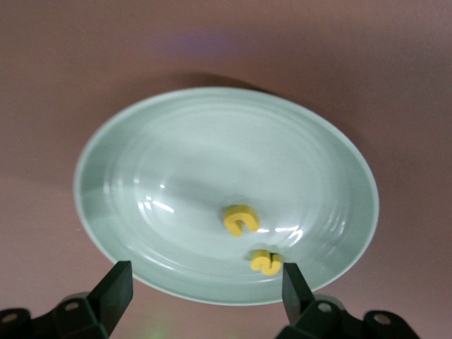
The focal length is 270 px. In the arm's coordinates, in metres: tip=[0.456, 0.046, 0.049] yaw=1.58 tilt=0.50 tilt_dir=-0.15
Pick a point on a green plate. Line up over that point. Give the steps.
Green plate: pixel (212, 141)
Where the gripper would land: (217, 211)
Gap right in the picture ≈ -0.001 m
Gap up in the picture ≈ 0.061 m
Picture right, in the arm's axes = (cos(yaw), sin(yaw)) = (cos(1.58), sin(1.58)) = (-0.009, 1.000)
Picture up, in the arm's axes = (-sin(yaw), cos(yaw)) = (-1.000, -0.009)
Move = gap right × picture right + gap up × picture up = -0.001 × (-0.009, 1.000) + 0.061 × (-1.000, -0.009) = (-0.061, -0.002) m
New position = tip + move = (0.456, 0.046) + (-0.061, -0.002) = (0.395, 0.044) m
Length of the move = √((-0.061)² + (-0.002)²) = 0.061 m
Lined up before the move (within 0.02 m)? 0.061 ≥ 0.02, so no
